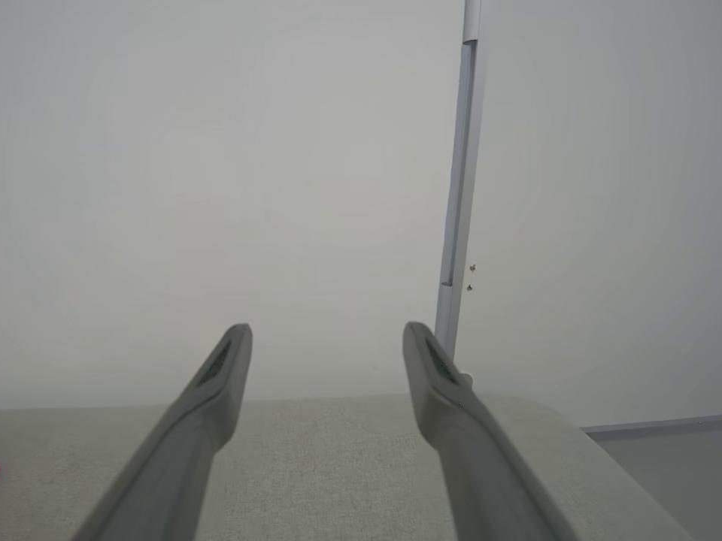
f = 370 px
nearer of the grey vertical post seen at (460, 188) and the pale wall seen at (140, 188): the pale wall
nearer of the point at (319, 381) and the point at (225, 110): the point at (225, 110)
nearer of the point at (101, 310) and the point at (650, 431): the point at (101, 310)
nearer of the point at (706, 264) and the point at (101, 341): the point at (101, 341)
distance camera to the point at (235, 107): 530 mm
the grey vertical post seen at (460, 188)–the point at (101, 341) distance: 639 mm
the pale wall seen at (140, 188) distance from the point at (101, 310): 203 mm
